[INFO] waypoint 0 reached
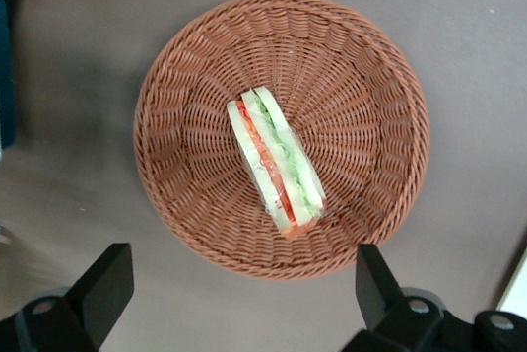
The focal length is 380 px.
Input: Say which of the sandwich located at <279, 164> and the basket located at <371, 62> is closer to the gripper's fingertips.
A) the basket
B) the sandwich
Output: B
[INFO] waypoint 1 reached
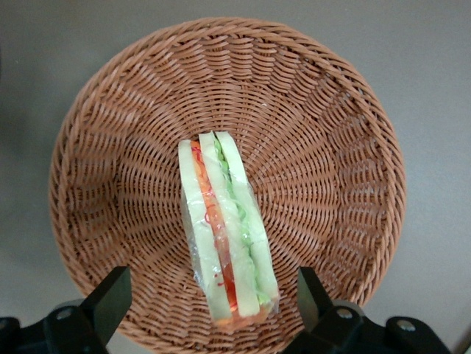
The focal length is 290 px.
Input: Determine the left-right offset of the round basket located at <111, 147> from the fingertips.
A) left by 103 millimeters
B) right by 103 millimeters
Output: A
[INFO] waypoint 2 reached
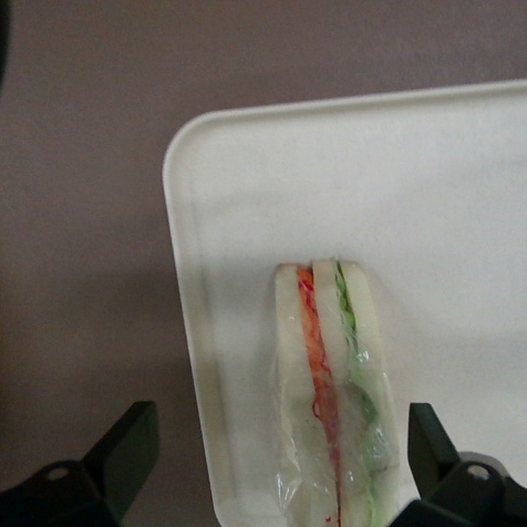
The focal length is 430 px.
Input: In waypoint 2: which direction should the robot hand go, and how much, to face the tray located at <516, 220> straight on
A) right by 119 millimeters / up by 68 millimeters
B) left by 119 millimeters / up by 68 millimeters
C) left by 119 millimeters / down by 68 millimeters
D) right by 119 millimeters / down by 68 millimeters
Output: A
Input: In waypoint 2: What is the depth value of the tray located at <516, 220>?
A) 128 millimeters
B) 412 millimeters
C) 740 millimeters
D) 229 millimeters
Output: D
